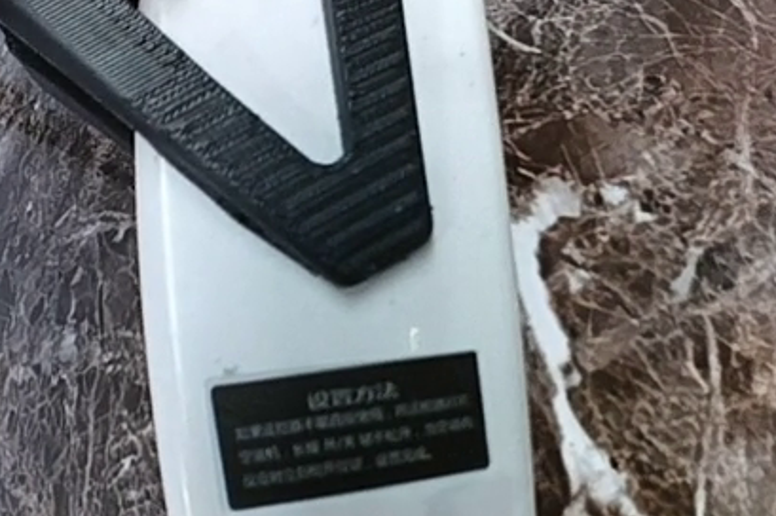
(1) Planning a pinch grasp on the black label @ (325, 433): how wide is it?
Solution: That'd be about 16 mm.
